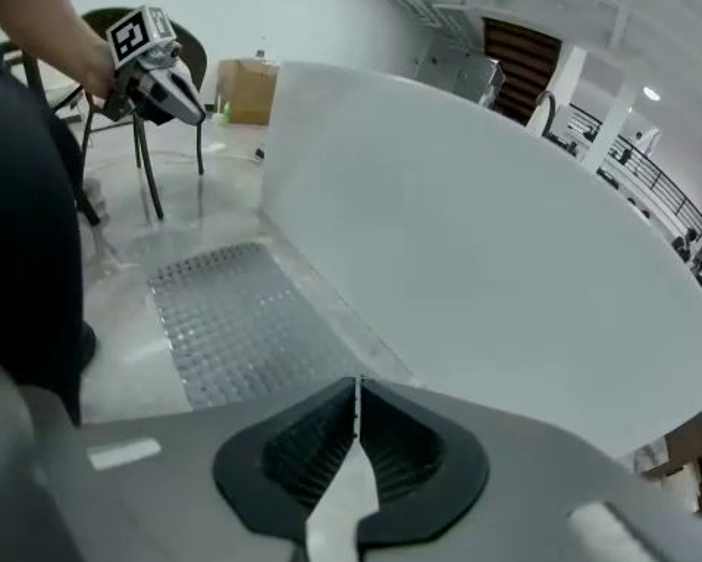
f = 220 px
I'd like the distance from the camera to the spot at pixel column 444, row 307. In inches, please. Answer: 17.6 in
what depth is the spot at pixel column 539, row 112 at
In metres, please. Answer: 1.889 m
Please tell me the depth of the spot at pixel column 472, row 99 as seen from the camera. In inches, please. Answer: 93.0 in
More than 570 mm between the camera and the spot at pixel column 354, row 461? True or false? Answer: False
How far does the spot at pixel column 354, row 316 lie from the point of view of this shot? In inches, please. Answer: 25.9 in
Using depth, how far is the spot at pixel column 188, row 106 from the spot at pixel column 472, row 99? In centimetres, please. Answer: 376.7 cm
